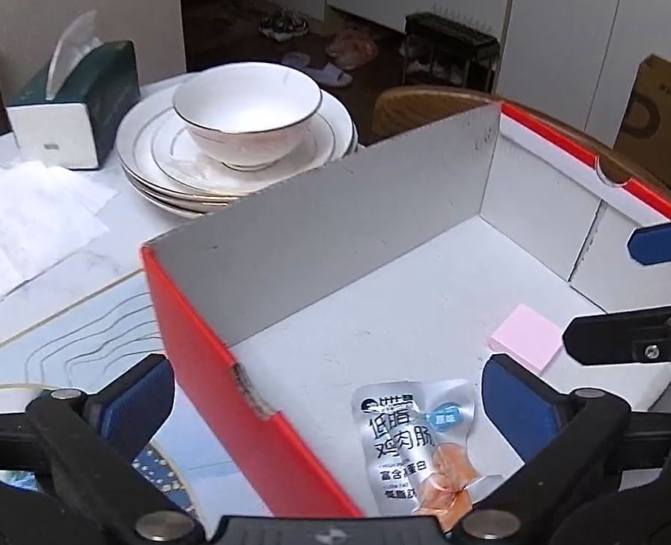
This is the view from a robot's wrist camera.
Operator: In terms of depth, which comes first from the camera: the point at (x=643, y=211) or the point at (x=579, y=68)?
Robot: point at (x=643, y=211)
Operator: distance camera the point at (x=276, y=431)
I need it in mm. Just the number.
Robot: 199
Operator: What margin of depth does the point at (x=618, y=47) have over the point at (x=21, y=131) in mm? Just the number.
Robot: 1112
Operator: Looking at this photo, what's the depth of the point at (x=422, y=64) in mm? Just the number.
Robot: 2227
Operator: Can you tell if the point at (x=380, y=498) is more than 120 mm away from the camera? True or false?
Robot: True.
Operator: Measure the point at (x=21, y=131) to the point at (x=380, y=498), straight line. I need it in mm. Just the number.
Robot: 435
